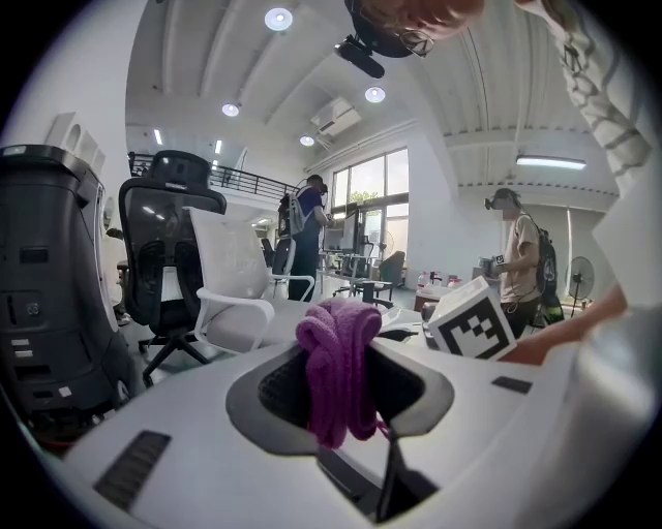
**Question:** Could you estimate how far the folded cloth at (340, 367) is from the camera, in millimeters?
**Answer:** 73 mm

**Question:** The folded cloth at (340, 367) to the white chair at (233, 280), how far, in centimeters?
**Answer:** 73.4 cm

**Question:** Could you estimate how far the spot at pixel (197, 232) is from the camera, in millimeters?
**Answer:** 459 mm

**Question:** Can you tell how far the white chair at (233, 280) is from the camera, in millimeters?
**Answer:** 644 mm

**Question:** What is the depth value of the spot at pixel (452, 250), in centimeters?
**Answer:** 317.6 cm

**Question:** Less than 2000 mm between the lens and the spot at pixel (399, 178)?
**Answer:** no

